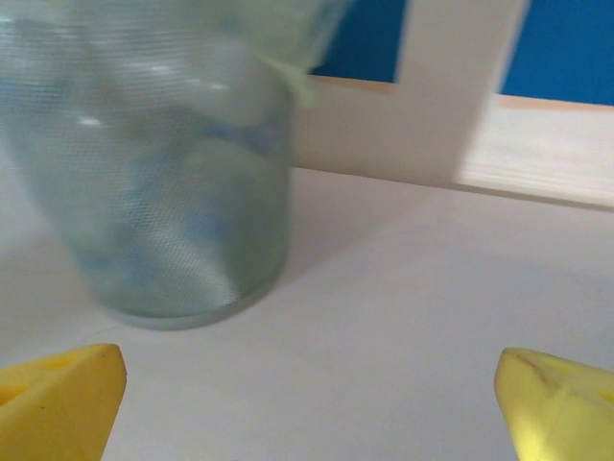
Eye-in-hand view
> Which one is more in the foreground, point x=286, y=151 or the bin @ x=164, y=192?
The bin @ x=164, y=192
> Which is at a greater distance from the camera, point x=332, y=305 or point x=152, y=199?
Point x=332, y=305
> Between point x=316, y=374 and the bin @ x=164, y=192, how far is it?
18.5 cm
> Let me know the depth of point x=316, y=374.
30.7 cm
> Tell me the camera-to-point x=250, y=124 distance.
27.4 cm
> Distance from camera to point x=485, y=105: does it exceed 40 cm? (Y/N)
Y
